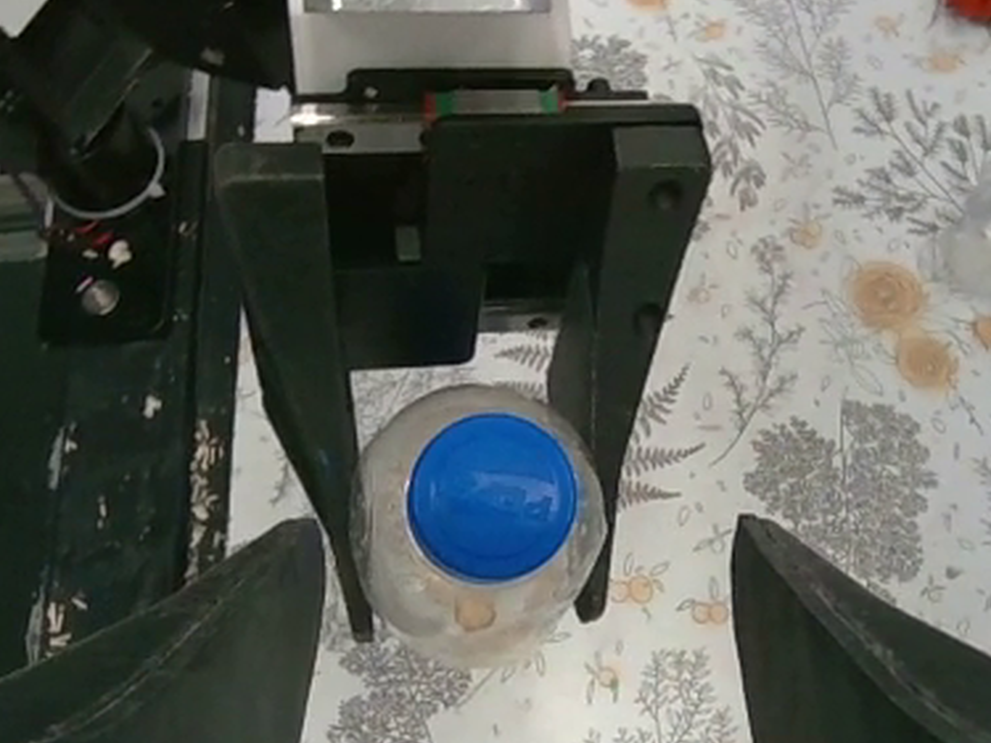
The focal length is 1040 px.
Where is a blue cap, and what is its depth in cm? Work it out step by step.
Position in the image: (492, 490)
Endpoints: (408, 497), (577, 497)
Apparent size = 577 - 408 = 169 px
True size ~ 2.9 cm
Distance = focal length * true size / apparent size = 1040 * 2.9 / 169 = 17.8 cm
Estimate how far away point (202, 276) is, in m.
0.57
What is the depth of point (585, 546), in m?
0.23
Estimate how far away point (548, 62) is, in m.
0.22
